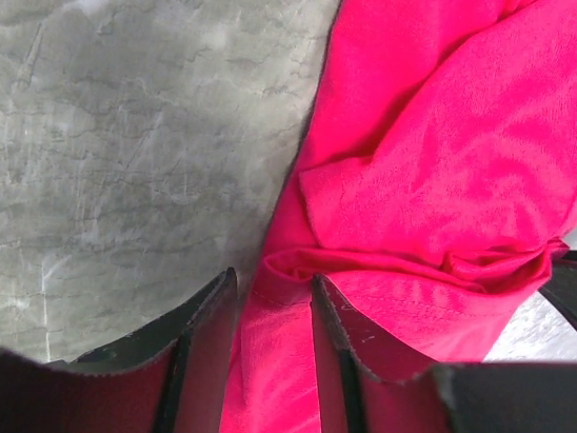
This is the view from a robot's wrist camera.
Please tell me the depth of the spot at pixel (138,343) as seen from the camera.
0.082 meters

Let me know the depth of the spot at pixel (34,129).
0.103 meters

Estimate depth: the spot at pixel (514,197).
0.198 meters

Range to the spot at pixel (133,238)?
0.131 meters

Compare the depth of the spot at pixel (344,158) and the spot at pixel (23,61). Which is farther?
the spot at pixel (344,158)

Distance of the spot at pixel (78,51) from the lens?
0.100 meters

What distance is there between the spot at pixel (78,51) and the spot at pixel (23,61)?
0.012 meters

